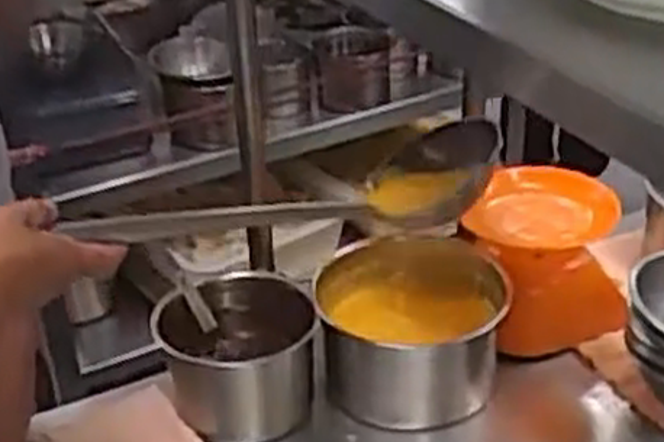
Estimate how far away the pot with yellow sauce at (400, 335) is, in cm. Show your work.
Edges: (412, 236), (412, 433)
Physical size: about 20.5 cm
Apparent size = 433 - 236 = 197 px
Focal length: about 1110 px
Depth = focal length * physical size / apparent size = 1110 * 20.5 / 197 = 115.5 cm
